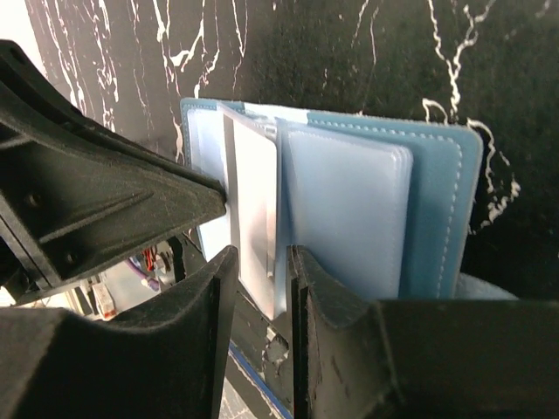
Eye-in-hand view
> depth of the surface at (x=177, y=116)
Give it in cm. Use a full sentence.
The estimated depth of the surface at (x=177, y=116) from the camera is 20.7 cm.
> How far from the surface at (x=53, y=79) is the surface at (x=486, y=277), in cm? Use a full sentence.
The direct distance between the surface at (x=486, y=277) and the surface at (x=53, y=79) works out to 52.7 cm.
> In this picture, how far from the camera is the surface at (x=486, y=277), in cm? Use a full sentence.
Relative to the camera, the surface at (x=486, y=277) sits at a depth of 9.6 cm.
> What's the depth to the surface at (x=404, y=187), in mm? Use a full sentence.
In camera coordinates, the surface at (x=404, y=187) has a depth of 94 mm.
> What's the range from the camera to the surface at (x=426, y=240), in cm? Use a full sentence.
The surface at (x=426, y=240) lies at roughly 9.8 cm from the camera.
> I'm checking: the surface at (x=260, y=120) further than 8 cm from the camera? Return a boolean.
True
